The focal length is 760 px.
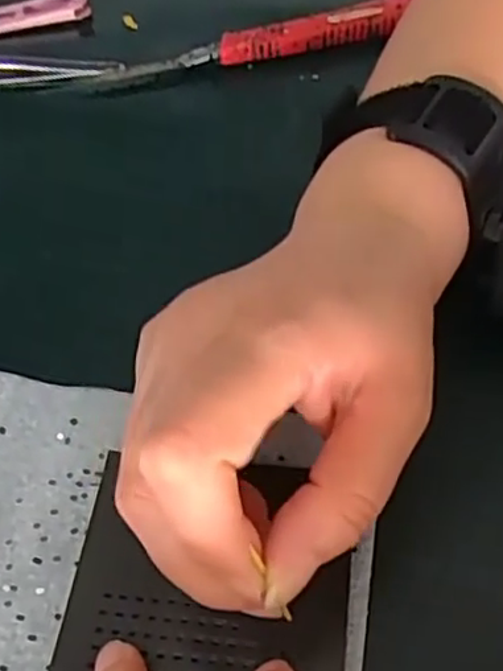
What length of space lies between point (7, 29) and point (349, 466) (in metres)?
0.357

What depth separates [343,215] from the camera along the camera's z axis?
0.797 feet

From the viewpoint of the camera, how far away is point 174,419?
0.163 m

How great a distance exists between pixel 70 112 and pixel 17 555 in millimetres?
243

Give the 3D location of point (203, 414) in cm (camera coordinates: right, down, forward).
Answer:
(-1.0, 1.7, 16.2)

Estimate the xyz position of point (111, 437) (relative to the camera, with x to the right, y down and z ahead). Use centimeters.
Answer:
(-4.8, 3.6, 25.5)

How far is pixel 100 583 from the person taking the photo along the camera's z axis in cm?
22.1

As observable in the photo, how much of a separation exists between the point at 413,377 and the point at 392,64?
14.5 cm

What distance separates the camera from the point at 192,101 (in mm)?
390

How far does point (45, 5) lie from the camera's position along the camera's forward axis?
17.15 inches

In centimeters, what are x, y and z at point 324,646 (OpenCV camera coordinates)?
(2.2, 9.7, 22.8)

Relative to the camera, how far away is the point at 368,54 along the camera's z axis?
0.401 m

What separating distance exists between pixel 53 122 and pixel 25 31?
3.26 inches

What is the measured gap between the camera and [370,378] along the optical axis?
0.643ft

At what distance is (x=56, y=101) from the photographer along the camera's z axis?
1.295ft

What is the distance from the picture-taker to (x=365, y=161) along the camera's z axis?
0.253 metres

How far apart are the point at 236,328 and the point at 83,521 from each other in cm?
9.6
